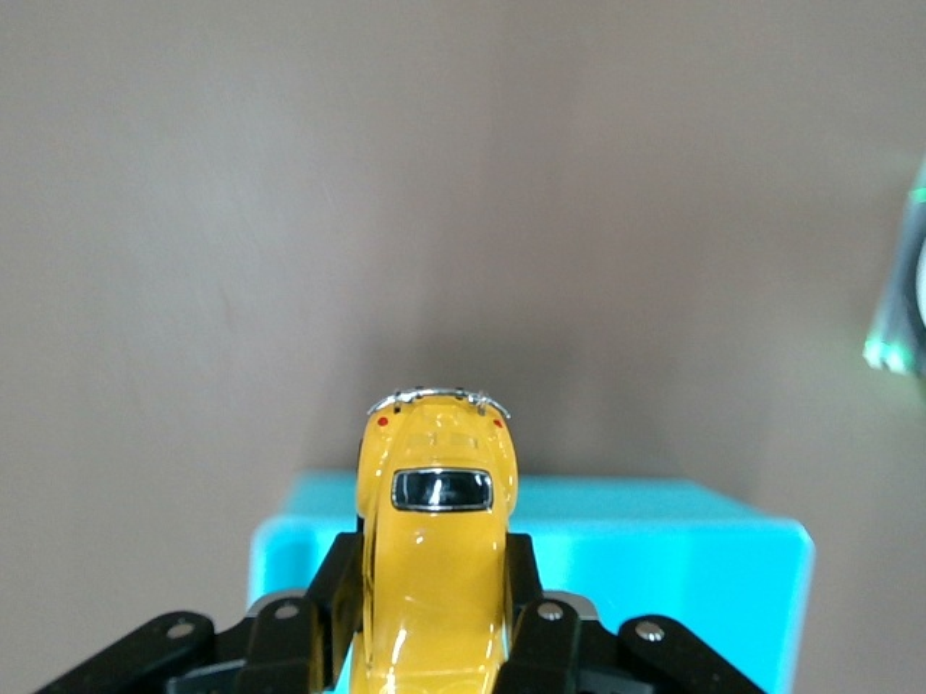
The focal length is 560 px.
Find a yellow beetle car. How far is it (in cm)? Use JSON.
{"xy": [439, 466], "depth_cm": 14.3}
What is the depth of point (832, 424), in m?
0.46
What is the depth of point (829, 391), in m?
0.45
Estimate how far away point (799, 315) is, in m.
0.43
